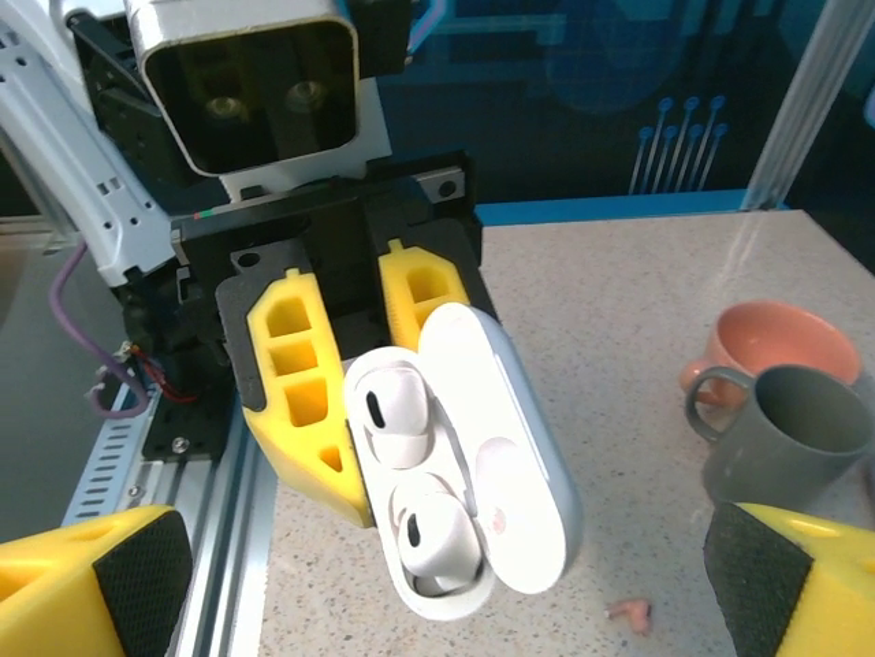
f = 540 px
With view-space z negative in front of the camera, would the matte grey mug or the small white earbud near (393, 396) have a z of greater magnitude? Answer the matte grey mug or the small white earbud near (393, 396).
the matte grey mug

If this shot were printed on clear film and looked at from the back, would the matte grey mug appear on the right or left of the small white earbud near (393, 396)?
left

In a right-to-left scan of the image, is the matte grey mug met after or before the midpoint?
before

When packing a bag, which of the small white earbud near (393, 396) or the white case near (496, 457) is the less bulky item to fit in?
the small white earbud

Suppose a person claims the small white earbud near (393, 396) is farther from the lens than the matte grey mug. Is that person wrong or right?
wrong

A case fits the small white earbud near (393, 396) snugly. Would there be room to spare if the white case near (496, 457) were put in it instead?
no

